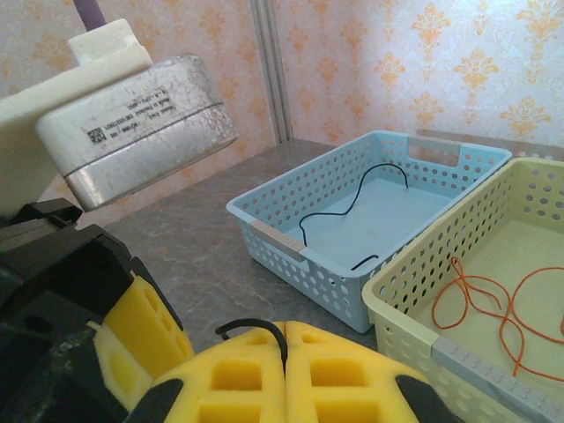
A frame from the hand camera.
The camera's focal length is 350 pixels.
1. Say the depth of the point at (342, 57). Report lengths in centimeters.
about 64.2 centimeters
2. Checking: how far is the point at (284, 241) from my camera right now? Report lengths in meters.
about 0.327 meters
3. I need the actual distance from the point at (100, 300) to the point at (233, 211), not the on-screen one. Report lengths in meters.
about 0.275 meters
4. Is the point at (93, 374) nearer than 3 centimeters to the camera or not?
no
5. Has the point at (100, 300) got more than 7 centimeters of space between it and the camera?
yes
